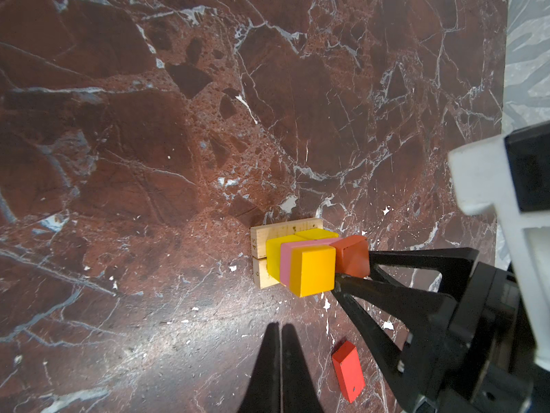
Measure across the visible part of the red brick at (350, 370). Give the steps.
Real size ≈ 3.3 cm
Opposite edges: (336, 375), (361, 368)
Size in the image = √((361 - 336)² + (375 - 368)²) = 26 px
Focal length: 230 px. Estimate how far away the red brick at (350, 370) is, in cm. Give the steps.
Depth = focal length × real size / size in the image = 230 × 3.3 / 26 = 29.2 cm
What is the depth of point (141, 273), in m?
0.17
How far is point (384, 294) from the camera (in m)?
0.14
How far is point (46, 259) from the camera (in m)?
0.14
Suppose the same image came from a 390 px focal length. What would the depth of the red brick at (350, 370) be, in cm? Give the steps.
Depth = focal length × real size / size in the image = 390 × 3.3 / 26 = 49.5 cm
